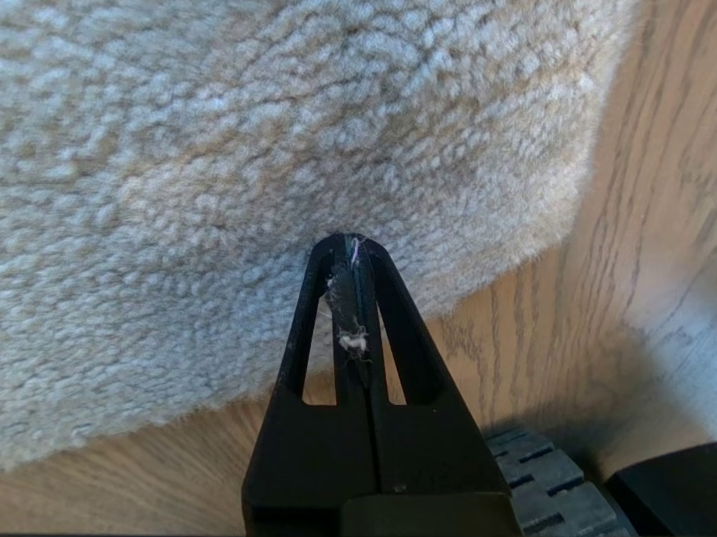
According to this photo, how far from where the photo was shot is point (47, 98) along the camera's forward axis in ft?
0.290

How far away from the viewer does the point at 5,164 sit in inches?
3.65

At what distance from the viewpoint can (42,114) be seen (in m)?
0.090

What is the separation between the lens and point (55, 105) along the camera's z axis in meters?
0.090

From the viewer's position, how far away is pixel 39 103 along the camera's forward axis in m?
0.089

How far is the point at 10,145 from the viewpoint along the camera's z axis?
91 millimetres
